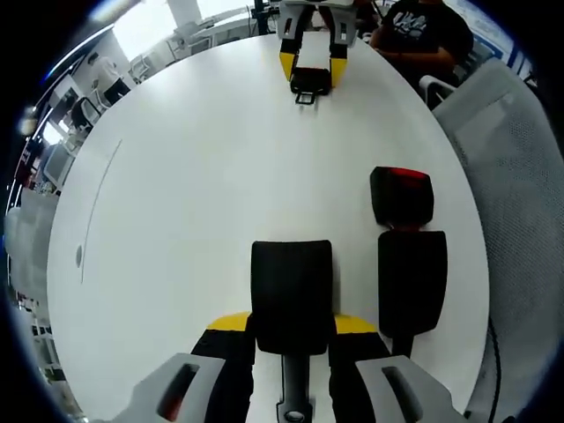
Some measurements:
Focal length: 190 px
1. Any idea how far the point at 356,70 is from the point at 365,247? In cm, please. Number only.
30.3
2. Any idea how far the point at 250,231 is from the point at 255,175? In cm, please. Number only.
5.3
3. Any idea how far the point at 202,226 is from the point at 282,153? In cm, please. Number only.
10.3
